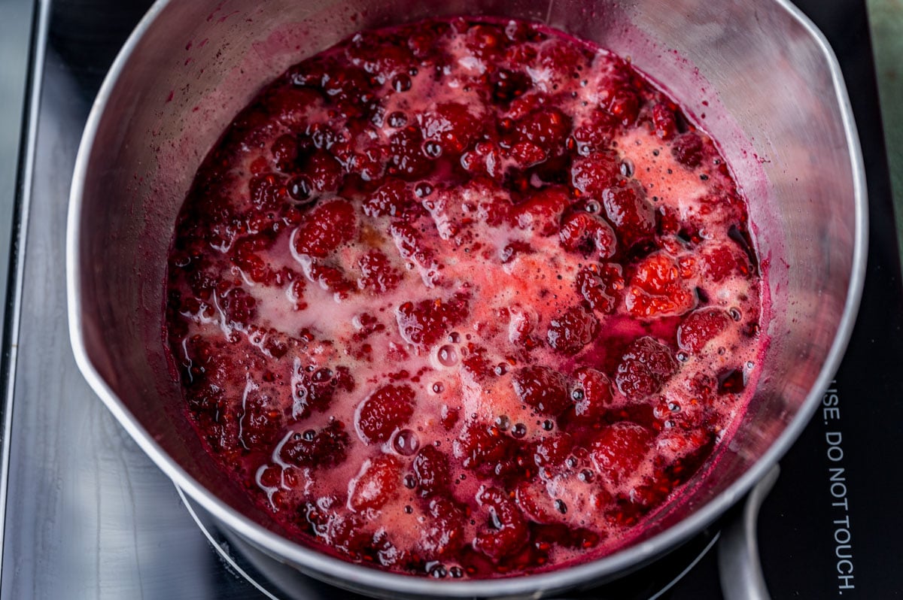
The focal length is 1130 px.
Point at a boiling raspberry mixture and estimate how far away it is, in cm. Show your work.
Location: (464, 298)
Edges: (171, 294), (762, 307)
Apparent span = √((762 - 171)² + (307 - 294)²) = 591 px
True span ≈ 16.5 cm
Depth = focal length × true span / apparent span = 1130 × 16.5 / 591 = 31.5 cm
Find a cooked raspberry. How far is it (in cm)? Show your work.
Location: (430, 319)
Edges: (398, 329), (466, 307)
Apparent span = √((466 - 398)² + (329 - 307)²) = 71 px
True span ≈ 2.0 cm
Depth = focal length × true span / apparent span = 1130 × 2.0 / 71 = 31.8 cm
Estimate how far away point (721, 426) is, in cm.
31.1
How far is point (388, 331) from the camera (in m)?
0.31
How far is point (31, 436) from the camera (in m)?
0.30
